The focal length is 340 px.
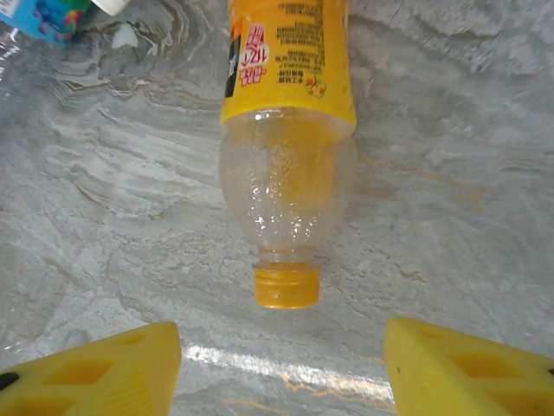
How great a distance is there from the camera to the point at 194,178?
21.0 cm

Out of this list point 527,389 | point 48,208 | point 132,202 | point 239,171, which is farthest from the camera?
point 48,208

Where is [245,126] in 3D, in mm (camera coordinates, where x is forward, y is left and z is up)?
(137, 13, 33)

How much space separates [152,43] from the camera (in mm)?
224

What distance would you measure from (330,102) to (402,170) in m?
0.06

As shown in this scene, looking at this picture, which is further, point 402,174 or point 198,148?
point 198,148

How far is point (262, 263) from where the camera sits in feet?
0.50

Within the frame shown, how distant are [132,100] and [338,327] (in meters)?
0.19

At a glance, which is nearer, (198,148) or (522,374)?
(522,374)

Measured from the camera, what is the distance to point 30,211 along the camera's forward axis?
249mm

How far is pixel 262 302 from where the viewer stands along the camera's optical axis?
148 millimetres

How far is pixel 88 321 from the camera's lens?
22.8 cm

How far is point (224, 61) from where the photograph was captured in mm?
207

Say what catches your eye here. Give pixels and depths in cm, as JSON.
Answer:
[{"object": "orange cap", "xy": [286, 287], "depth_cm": 14.3}, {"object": "blue-labelled bottle", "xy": [43, 13], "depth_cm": 20.0}, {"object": "orange juice bottle", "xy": [286, 165], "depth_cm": 13.4}]

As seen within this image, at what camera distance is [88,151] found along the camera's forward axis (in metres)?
0.23

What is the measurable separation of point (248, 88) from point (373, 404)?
6.48 inches

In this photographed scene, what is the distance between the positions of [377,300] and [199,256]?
0.11 metres

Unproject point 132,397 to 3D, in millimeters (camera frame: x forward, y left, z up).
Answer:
(66, 29, -37)
